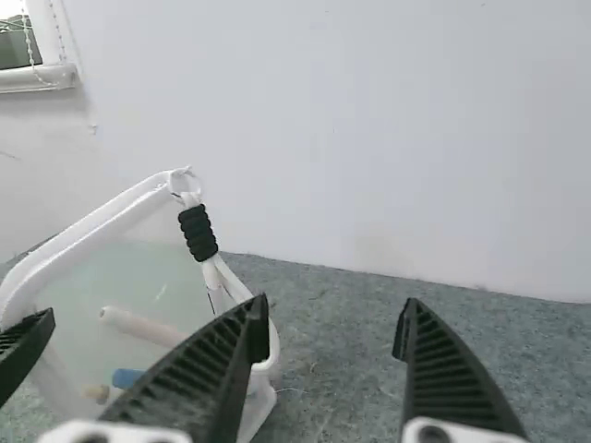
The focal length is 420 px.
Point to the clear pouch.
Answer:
[102, 278]

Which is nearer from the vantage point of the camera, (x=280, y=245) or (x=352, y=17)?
(x=352, y=17)

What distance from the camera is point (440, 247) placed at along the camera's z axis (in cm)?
46.8

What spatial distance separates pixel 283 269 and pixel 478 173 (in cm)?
24.9

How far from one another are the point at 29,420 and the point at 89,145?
0.375 metres

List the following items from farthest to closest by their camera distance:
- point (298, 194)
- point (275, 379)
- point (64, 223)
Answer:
point (64, 223)
point (298, 194)
point (275, 379)

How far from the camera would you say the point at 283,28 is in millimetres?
429

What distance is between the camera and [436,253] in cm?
47.1

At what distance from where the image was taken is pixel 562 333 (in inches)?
15.07

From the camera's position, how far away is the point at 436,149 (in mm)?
429

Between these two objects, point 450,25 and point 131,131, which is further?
point 131,131

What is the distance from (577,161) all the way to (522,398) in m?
0.222

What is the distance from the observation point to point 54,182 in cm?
66.2

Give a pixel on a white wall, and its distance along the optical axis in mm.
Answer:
(369, 121), 440 mm

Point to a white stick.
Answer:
(139, 325)

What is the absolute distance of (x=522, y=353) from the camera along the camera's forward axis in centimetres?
36.8

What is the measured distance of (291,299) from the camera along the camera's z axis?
0.464 metres

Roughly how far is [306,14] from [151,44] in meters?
0.197

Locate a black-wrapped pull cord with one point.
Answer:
[196,233]

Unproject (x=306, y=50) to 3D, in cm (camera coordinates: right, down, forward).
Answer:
(0.2, -17.7, 43.1)

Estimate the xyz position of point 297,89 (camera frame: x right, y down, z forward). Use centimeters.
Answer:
(-0.7, -14.4, 45.1)
